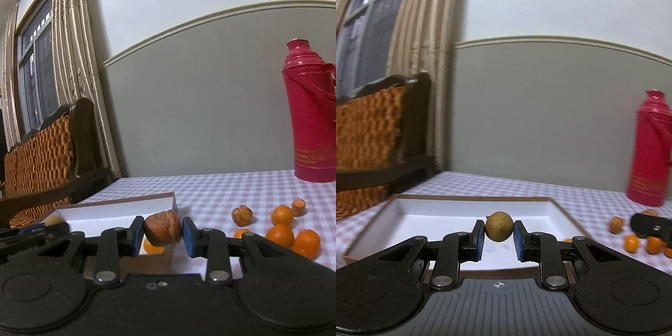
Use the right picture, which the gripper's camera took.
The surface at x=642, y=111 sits 46.8 centimetres from the camera.
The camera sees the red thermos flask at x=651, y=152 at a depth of 45.5 centimetres.
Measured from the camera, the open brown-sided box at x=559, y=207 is 36.0 centimetres away.
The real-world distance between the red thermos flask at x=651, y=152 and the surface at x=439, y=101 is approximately 76.4 centimetres.
